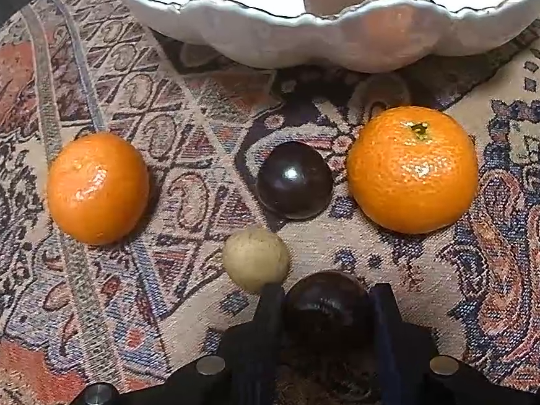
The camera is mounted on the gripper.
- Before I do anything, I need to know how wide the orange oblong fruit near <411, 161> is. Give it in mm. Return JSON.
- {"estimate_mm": 45}
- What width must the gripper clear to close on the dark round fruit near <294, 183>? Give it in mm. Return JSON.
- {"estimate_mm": 28}
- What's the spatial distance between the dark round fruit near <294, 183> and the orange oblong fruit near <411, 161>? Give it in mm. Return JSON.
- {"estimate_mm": 42}
